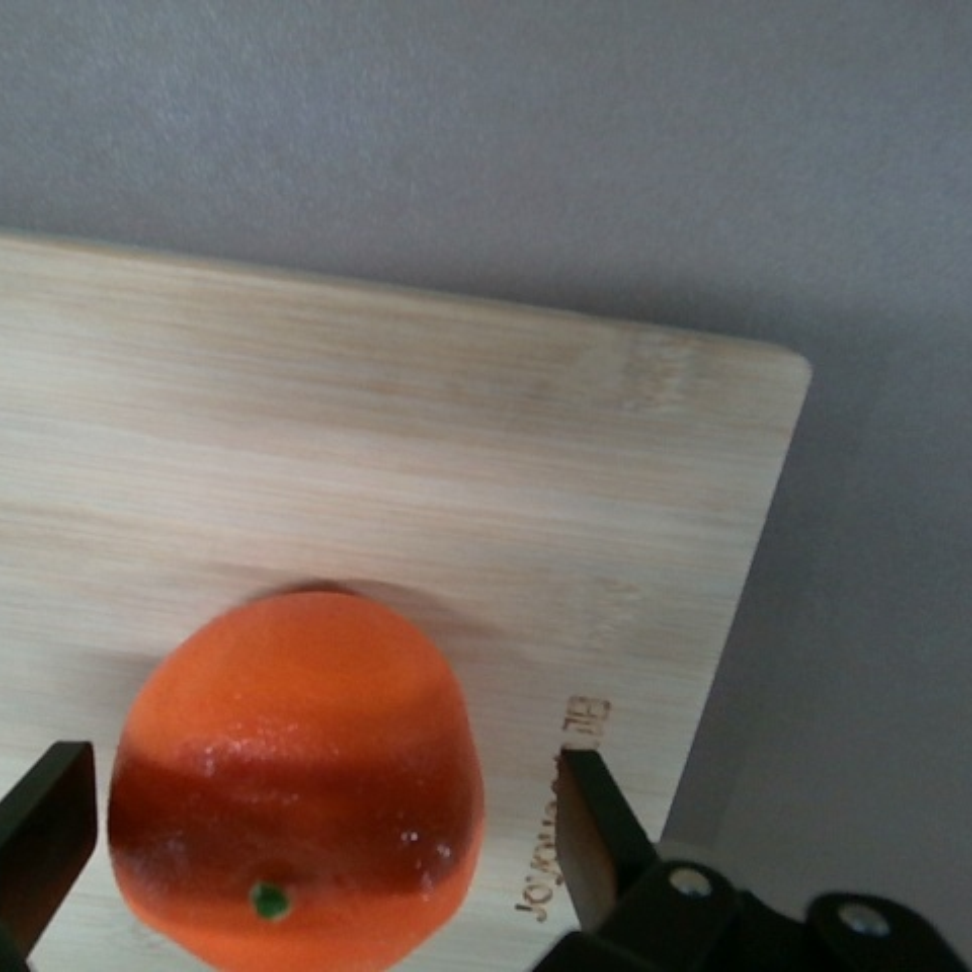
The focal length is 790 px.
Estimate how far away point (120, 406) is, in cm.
16.7
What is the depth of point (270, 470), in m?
0.170
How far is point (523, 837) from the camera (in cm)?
20.0
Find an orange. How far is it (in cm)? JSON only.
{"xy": [300, 782], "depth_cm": 13.2}
